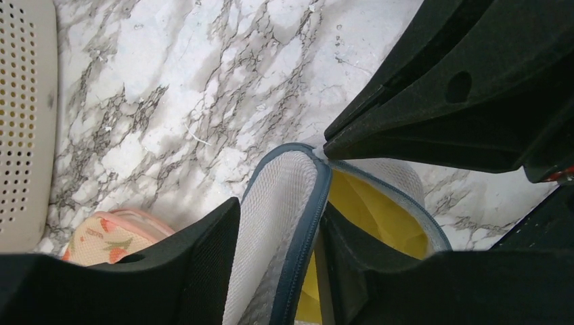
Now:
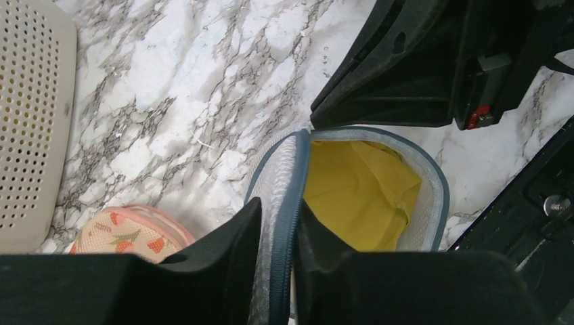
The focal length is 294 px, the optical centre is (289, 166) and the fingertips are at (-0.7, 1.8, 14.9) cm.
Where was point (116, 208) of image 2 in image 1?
[105, 213]
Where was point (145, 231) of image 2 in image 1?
[137, 239]
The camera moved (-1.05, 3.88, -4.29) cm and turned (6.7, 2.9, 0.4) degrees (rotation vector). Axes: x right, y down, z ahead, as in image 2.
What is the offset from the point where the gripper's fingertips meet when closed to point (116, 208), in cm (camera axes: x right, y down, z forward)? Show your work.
In image 1: (105, 213)
Lens distortion: small
Without the rotation = (105, 213) rotated by (-6.7, -2.9, -0.4) degrees = (79, 253)
Disparity in y = 253 − 208 = 45 px
Pixels from centre = 253 − 166 = 87 px
Depth = (focal length × move down − pixels from centre × move ahead) / disparity = (294 × 3.88 − 87 × (-4.29)) / 45 = (1140.72 − (-373.23)) / 45 = 1513.95 / 45 = 33.6 cm
Right of the camera ≈ -20.0 cm
Down from the camera ≈ 4.8 cm
Offset = (right, down, depth) − fingertips = (-20.0, 4.8, 33.6) − (-0.7, 1.8, 14.9) = (-19.3, 3.0, 18.7) cm
Between the fingers? no
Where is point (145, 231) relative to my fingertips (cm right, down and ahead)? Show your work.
In image 1: (137, 239)
Lens distortion: small
Without the rotation = (137, 239) rotated by (-6.7, -2.9, -0.4) degrees = (112, 281)
Disparity in y = 281 − 231 = 50 px
Pixels from centre = 281 − 166 = 115 px
Depth = (focal length × move down − pixels from centre × move ahead) / disparity = (294 × 3.88 − 115 × (-4.29)) / 50 = (1140.72 − (-493.35)) / 50 = 1634.07 / 50 = 32.7 cm
Right of the camera ≈ -16.2 cm
Down from the camera ≈ 7.3 cm
Offset = (right, down, depth) − fingertips = (-16.2, 7.3, 32.7) − (-0.7, 1.8, 14.9) = (-15.5, 5.5, 17.8) cm
Between the fingers? no
